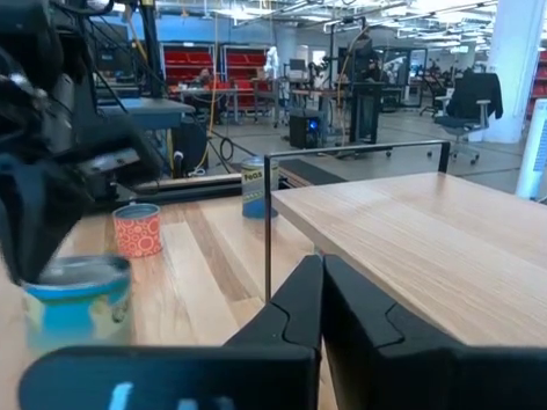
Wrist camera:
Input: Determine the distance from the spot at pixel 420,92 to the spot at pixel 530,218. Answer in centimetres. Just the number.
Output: 500.3
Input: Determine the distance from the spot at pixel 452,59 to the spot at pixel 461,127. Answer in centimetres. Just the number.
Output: 126.1
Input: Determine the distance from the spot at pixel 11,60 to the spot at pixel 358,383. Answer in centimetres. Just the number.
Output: 31.7
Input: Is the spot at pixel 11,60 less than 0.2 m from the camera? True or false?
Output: False
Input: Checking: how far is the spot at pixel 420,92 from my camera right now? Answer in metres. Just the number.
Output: 4.740
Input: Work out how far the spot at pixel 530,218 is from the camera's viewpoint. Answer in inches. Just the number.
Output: 10.2
